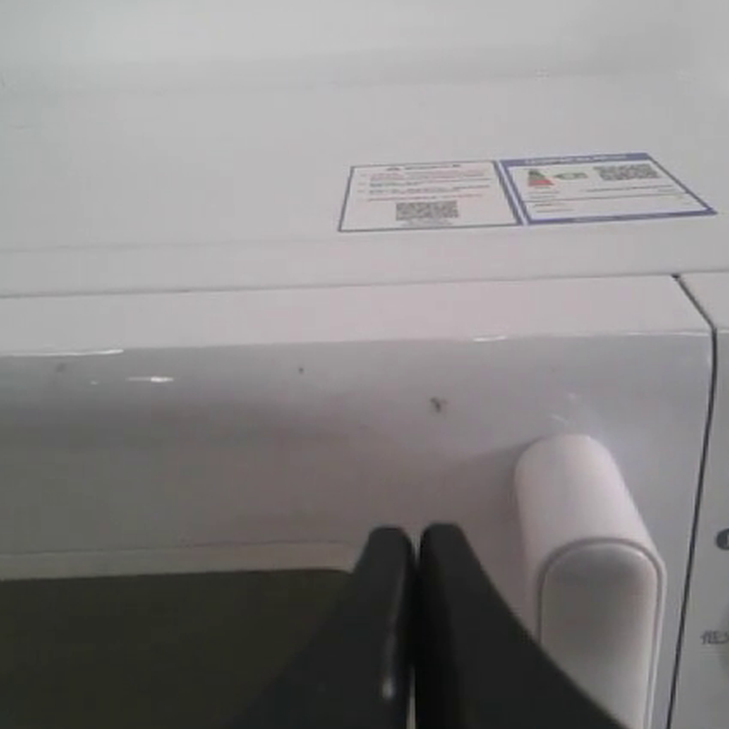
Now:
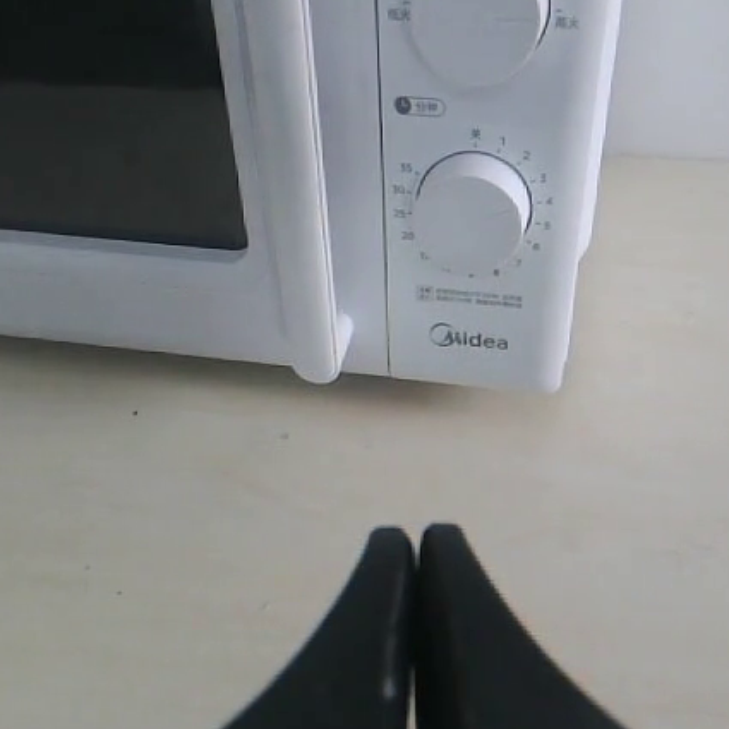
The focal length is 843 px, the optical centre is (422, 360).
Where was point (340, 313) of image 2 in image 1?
out of view
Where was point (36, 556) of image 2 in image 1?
out of view
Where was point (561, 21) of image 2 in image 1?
out of view
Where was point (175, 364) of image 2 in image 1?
out of view
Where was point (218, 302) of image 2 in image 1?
out of view
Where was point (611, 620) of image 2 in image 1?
out of view
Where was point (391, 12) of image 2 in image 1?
[708, 636]
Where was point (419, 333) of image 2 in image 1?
out of view
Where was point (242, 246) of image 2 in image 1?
out of view
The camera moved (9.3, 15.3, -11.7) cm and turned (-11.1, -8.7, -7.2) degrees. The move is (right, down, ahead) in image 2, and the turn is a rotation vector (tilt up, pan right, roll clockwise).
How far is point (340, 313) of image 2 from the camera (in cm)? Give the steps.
In image 1: out of view, so can't triangulate
Depth ≈ 37.4 cm
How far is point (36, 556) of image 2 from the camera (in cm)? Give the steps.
In image 1: out of view, so can't triangulate
Depth ≈ 33.8 cm
